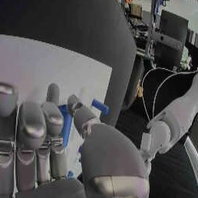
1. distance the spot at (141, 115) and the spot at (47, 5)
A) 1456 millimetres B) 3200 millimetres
B
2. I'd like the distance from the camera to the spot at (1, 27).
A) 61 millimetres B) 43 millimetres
A
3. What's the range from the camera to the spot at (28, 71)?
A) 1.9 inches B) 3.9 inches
B
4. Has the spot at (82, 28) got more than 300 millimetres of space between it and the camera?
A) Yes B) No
B
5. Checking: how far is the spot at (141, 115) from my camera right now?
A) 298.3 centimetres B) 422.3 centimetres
A
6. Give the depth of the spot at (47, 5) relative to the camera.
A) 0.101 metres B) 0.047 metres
A
